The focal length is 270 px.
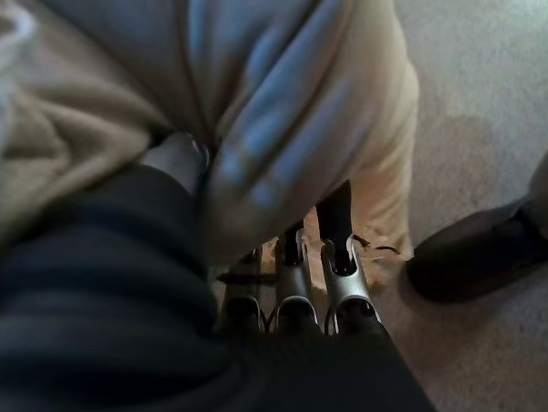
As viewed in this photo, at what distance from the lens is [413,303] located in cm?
28.0

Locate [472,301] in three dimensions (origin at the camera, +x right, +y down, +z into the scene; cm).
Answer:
(18.6, 9.0, 26.5)

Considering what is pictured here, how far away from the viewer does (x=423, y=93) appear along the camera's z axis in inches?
11.01

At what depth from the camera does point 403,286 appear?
0.283 m

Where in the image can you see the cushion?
(288, 127)

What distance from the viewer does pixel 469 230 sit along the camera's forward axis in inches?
10.08

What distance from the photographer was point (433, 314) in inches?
10.78

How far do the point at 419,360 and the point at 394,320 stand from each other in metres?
0.043

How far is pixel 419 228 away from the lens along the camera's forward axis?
26.9cm

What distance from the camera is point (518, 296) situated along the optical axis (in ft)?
0.833

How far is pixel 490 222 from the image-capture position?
252 mm

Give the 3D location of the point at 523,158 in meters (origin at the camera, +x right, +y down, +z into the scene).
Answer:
(0.219, -0.041, 0.251)
